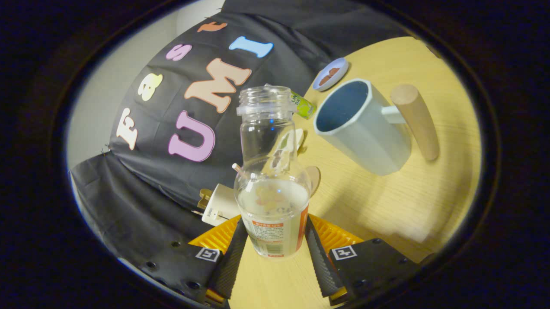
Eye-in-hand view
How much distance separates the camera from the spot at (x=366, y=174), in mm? Approximately 170 millimeters
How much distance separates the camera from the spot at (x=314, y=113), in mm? Approximately 429 millimeters
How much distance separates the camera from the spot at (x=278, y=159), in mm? Approximately 95 millimeters
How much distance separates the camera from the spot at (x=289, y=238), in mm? Approximately 101 millimeters
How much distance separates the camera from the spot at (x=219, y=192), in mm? Approximately 381 millimeters
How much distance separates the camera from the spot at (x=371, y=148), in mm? Approximately 126 millimeters
